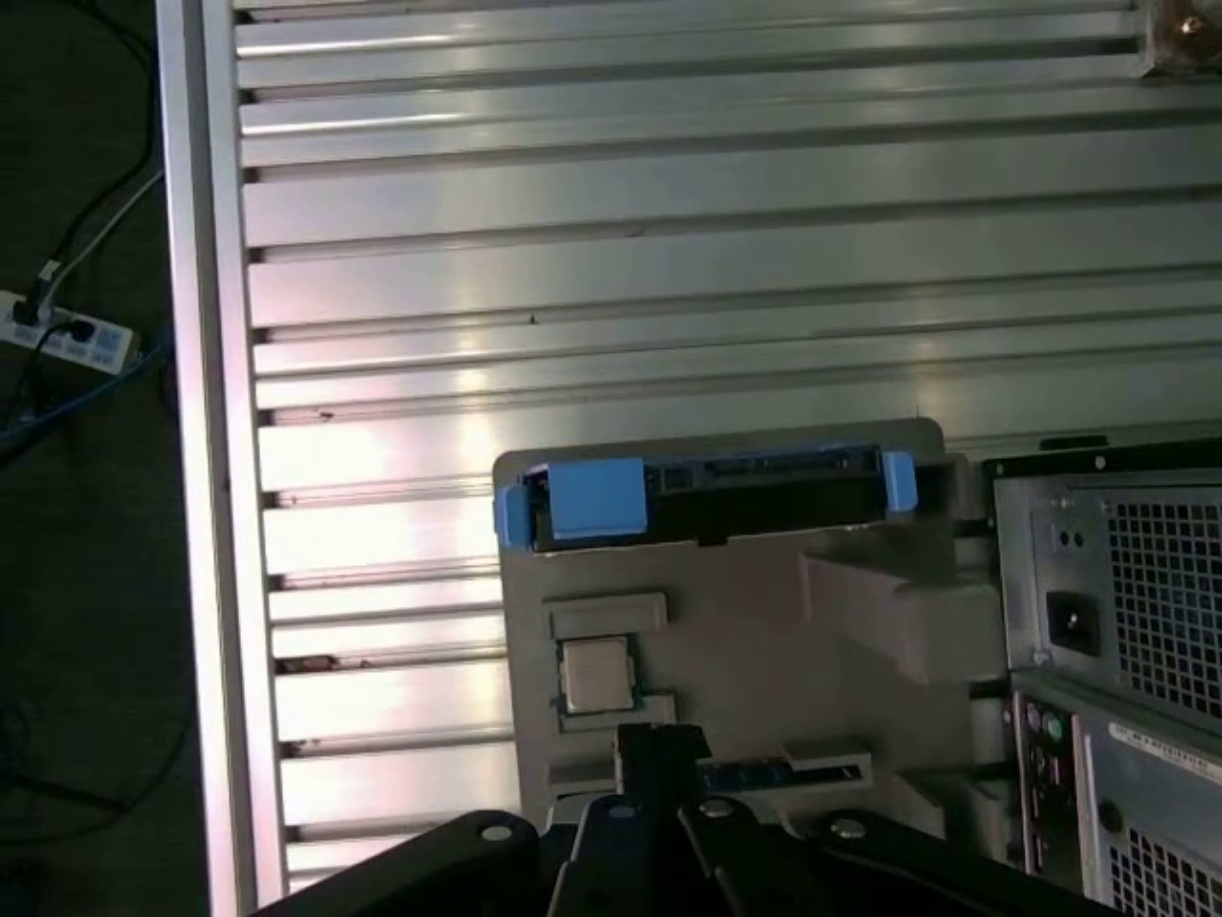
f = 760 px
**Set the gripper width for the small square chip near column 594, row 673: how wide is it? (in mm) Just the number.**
33

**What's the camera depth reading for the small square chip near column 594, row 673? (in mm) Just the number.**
347

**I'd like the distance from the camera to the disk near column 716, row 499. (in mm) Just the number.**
213

